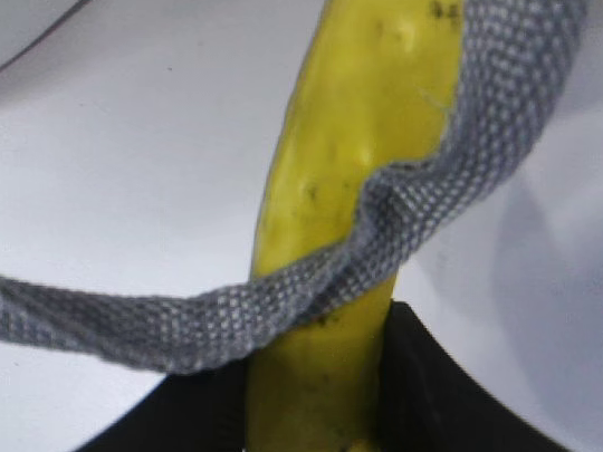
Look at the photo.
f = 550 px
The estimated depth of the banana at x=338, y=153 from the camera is 91 mm.
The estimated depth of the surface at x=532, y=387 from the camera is 212 mm.
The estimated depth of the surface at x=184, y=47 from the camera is 192 mm.
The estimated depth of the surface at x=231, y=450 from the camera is 89 mm.
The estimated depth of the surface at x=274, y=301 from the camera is 95 mm.
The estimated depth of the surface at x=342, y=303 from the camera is 96 mm.
